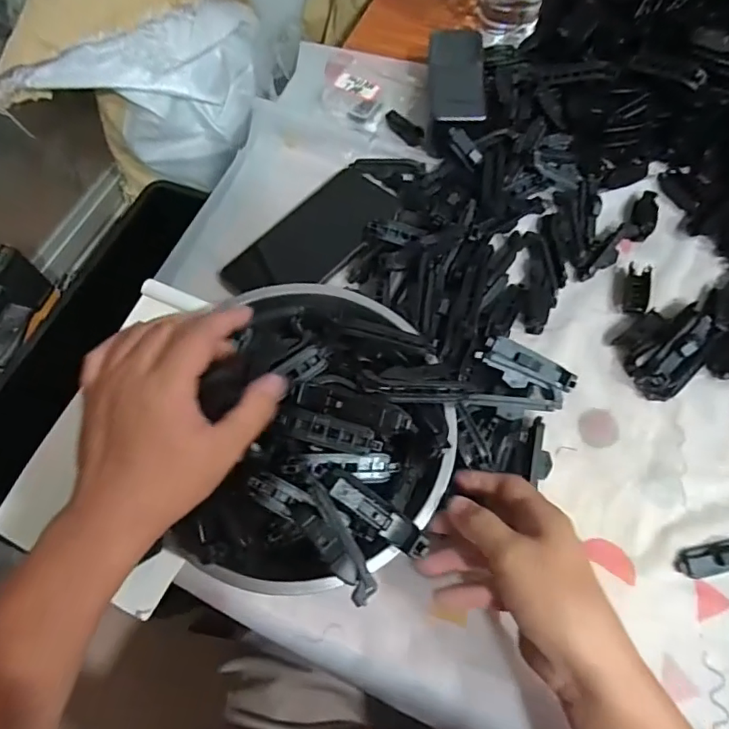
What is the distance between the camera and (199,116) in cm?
98.9

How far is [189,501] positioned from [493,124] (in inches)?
17.40

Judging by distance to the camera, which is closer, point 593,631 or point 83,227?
point 593,631

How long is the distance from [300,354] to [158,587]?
0.186 meters

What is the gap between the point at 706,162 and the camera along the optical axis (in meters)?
0.472

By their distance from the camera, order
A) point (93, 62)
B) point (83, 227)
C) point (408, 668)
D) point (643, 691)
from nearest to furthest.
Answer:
point (643, 691) < point (408, 668) < point (93, 62) < point (83, 227)

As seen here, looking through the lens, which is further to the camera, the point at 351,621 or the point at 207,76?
the point at 207,76

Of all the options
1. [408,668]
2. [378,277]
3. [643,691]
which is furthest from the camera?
[378,277]

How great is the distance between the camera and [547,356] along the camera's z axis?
419 mm

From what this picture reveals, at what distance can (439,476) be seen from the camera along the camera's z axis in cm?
33.1

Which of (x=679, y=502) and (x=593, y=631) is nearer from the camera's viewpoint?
(x=593, y=631)

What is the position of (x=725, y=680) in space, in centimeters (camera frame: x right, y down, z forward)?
(22.5, 19.7, 32.2)

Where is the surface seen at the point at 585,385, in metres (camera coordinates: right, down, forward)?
(0.176, 0.016, 0.411)

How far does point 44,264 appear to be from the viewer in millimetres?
1125

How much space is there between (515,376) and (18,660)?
1.109 ft

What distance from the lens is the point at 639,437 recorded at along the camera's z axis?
1.283 ft

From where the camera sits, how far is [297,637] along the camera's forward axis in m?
0.343

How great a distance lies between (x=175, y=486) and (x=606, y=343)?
344 millimetres

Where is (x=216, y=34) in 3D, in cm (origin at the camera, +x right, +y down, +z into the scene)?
(-27.1, -60.3, 94.5)

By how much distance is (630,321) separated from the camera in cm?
42.6

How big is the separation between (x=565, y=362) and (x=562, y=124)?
244 millimetres

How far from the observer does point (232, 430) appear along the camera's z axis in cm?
27.3

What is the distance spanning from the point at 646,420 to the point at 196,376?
331 millimetres
